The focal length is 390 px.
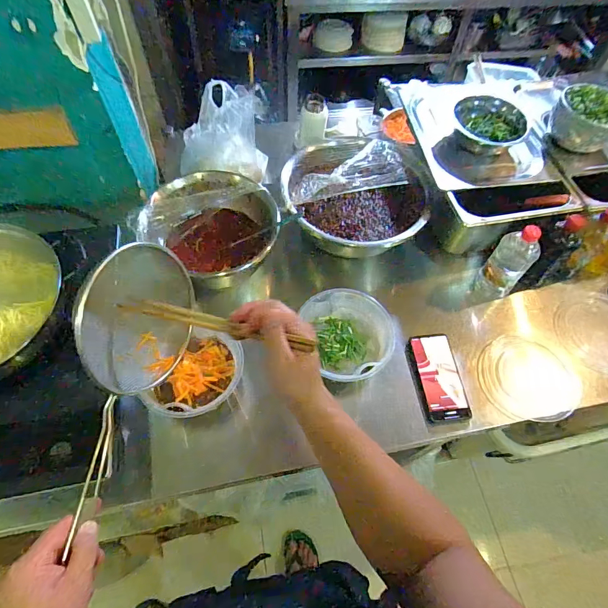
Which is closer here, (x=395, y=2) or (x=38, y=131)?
(x=38, y=131)

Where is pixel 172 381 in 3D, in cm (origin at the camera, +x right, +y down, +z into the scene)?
(-20.5, 12.1, 60.7)

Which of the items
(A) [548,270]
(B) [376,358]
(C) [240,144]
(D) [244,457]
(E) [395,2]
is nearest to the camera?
(B) [376,358]

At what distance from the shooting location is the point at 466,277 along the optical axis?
0.882 meters

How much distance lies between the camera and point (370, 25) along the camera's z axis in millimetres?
2193

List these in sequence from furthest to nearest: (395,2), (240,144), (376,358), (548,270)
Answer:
(395,2), (240,144), (548,270), (376,358)

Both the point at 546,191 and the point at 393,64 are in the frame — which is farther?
the point at 393,64

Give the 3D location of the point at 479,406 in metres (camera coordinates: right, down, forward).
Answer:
(0.319, 0.187, 0.701)

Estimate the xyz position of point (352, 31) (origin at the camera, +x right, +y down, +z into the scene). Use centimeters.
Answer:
(27.2, -152.5, 221.6)

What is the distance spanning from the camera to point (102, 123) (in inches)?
30.51

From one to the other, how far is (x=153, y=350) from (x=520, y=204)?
0.754 metres

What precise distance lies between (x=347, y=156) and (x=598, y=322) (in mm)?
639

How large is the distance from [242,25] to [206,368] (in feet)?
5.772

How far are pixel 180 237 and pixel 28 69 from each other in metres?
0.391

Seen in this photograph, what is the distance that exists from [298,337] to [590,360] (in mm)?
671

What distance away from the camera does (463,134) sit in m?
0.848

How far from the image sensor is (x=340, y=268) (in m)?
0.924

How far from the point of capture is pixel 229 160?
95.3 centimetres

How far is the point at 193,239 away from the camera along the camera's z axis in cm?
79.2

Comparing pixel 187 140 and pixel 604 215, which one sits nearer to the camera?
pixel 604 215

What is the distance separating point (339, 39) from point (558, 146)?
1826 millimetres

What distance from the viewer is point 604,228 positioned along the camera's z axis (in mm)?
743

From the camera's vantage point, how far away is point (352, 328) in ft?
2.259
